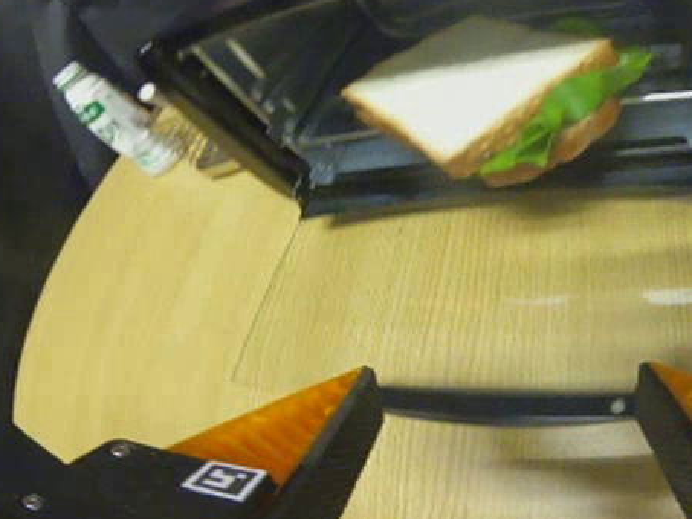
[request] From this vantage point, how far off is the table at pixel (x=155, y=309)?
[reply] Depth: 0.449 m.
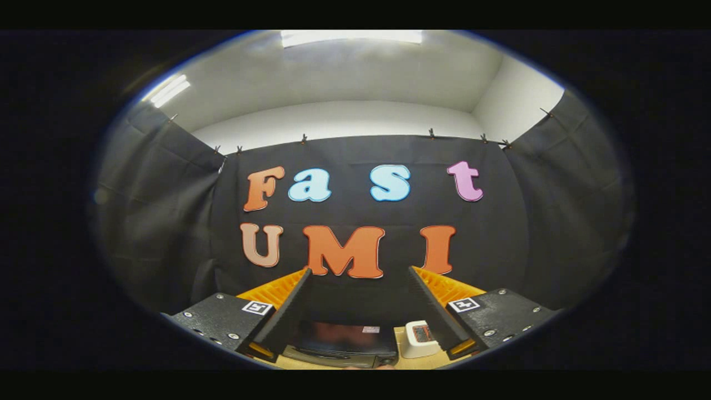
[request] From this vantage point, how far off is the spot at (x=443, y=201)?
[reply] Depth: 0.841 m.
